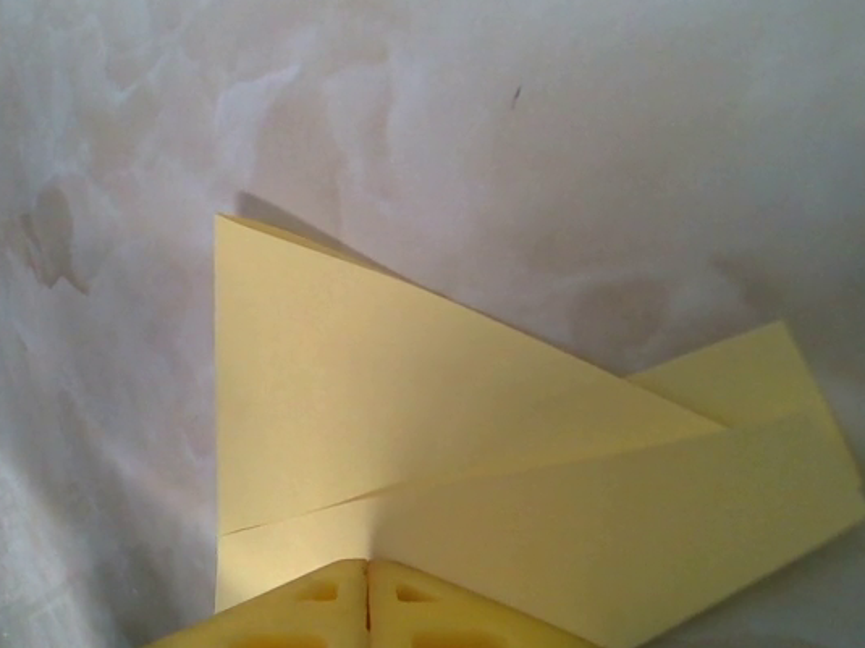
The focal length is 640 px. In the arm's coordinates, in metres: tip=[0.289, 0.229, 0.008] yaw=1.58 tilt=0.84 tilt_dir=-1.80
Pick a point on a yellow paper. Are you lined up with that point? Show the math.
Yellow paper: pixel (613, 548)
Going straight down, the gripper lands at: (377, 589)
Error right in the image ~ 0.034 m
Error up in the image ~ 0.023 m
Image right, in the arm's axes = (cos(yaw), sin(yaw)) = (cos(1.58), sin(1.58)) = (-0.009, 1.000)
Image up, in the arm's axes = (-sin(yaw), cos(yaw)) = (-1.000, -0.009)
Move = error right * image right + error up * image up = 0.034 * (-0.009, 1.000) + 0.023 * (-1.000, -0.009) = (-0.023, 0.034) m
New position = tip + move = (0.289, 0.229) + (-0.023, 0.034) = (0.266, 0.263) m
Distance to move = sqrt((-0.023)**2 + 0.034**2) = 0.041 m
Lined up (within 0.02 m)? 0.041 >= 0.02, so no
